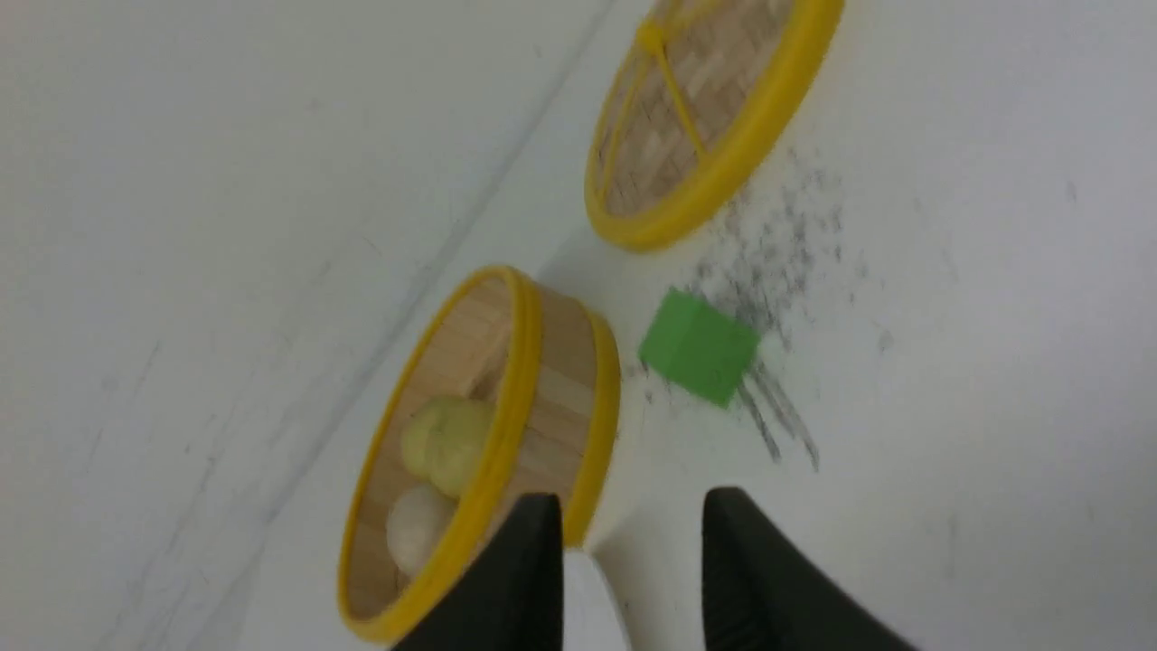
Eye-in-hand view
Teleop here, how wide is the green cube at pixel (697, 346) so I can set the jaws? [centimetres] 4.7
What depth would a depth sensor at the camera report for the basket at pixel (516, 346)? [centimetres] 42.8
